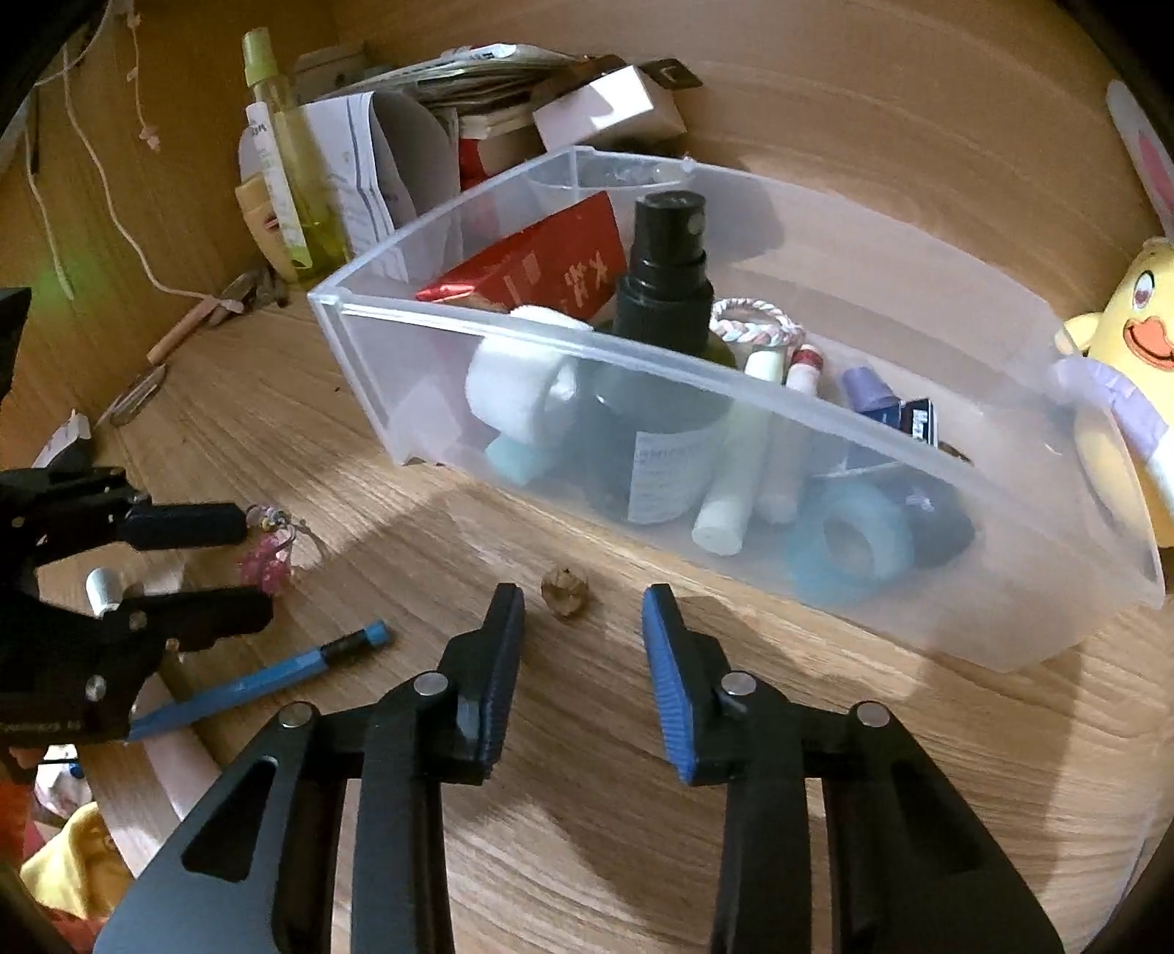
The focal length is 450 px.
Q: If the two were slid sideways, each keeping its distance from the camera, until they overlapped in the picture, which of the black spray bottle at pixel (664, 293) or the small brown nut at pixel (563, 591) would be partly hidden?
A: the small brown nut
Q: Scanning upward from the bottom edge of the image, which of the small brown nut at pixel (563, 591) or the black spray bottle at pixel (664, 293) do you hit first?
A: the small brown nut
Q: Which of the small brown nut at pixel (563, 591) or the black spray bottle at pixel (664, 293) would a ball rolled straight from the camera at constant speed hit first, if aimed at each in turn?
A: the black spray bottle
